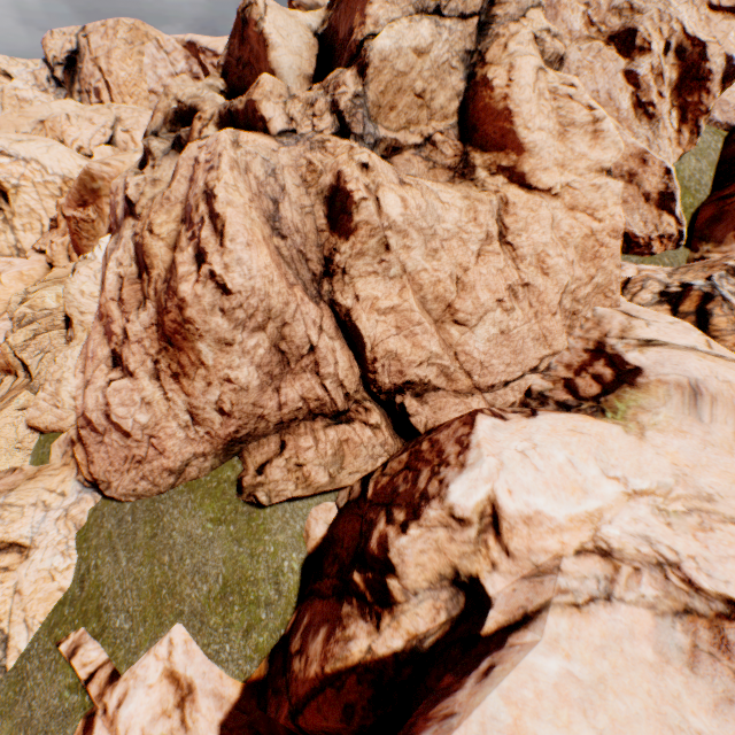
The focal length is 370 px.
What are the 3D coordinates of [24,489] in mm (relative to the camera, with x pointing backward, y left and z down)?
(-8312, 7754, 2767)

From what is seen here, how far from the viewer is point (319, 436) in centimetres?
717

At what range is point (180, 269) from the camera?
6309 millimetres

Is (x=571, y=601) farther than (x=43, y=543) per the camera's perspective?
No

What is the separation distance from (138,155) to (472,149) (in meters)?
10.1

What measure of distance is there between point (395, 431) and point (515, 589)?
371 cm

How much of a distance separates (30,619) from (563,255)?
42.0ft

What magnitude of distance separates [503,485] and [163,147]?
1087cm

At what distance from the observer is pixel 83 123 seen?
50.2 metres

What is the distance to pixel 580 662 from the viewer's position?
3.76 m

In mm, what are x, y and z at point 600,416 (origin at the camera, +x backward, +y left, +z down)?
(-6312, -3995, 838)

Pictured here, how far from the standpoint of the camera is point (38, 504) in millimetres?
8109

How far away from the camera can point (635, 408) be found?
6.02 meters

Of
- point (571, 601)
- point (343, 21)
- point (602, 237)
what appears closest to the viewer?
point (571, 601)

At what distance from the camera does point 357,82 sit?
7.26 meters

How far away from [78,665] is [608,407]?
10259 millimetres

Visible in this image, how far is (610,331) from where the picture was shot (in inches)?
282

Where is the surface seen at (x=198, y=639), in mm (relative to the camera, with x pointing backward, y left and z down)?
(-6160, 2839, 4553)

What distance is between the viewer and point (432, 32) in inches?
282

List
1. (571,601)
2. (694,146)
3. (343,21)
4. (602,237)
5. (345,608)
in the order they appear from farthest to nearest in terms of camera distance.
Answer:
(694,146) → (343,21) → (602,237) → (345,608) → (571,601)

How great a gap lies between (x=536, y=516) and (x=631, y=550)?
118 centimetres

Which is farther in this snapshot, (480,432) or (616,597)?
(480,432)
